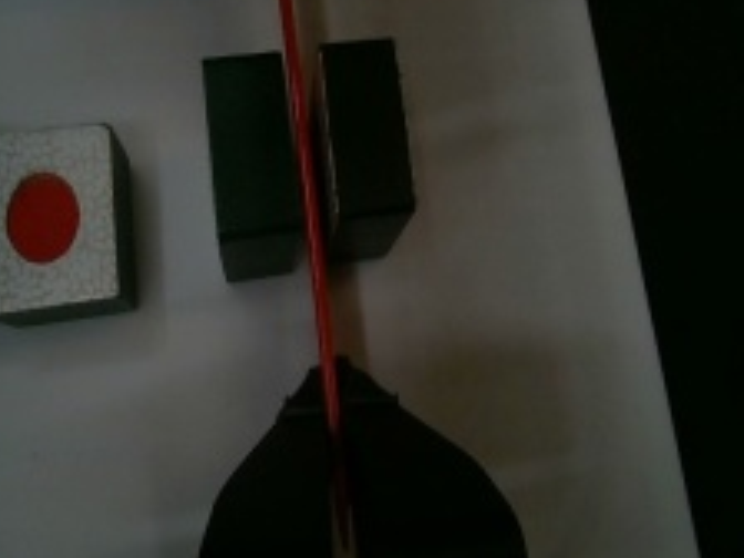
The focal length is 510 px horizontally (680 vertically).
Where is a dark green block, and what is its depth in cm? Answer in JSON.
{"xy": [254, 174], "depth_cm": 11.4}
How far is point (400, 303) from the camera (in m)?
0.151
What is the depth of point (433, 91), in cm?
15.7
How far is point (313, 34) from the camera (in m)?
0.154
